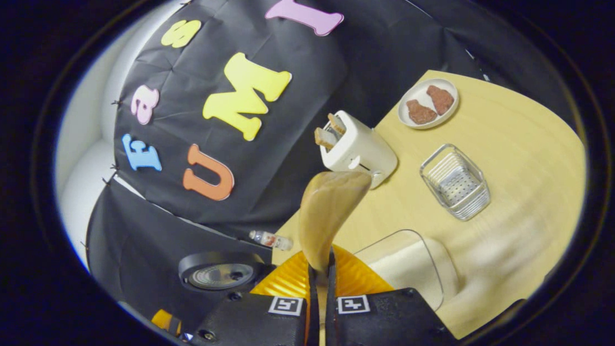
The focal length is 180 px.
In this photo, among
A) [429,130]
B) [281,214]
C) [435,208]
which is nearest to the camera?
[435,208]

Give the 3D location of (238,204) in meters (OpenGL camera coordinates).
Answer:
(-0.377, -0.189, -0.912)

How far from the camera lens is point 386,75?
56.2 cm

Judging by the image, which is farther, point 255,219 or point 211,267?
point 255,219

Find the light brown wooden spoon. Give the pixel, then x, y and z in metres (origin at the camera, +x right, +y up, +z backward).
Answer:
(326, 212), at (0.009, -0.023, -0.088)

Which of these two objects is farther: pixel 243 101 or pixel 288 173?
pixel 288 173

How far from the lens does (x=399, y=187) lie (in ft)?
1.24

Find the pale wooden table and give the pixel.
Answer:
(518, 139)

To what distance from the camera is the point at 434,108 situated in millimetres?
349

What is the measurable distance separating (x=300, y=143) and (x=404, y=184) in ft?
1.57

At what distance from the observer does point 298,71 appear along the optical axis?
580mm

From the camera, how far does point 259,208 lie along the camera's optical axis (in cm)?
93.1

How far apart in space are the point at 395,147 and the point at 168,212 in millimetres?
1233

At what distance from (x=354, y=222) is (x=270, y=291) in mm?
422

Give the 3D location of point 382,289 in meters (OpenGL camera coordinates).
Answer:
(0.039, -0.071, -0.070)

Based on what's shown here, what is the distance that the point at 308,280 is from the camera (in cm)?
8.7

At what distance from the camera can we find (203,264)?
0.26m

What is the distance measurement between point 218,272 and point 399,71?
96.3 cm

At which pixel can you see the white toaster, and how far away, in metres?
(358, 150), 0.375 metres

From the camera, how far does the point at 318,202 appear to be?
0.09 meters
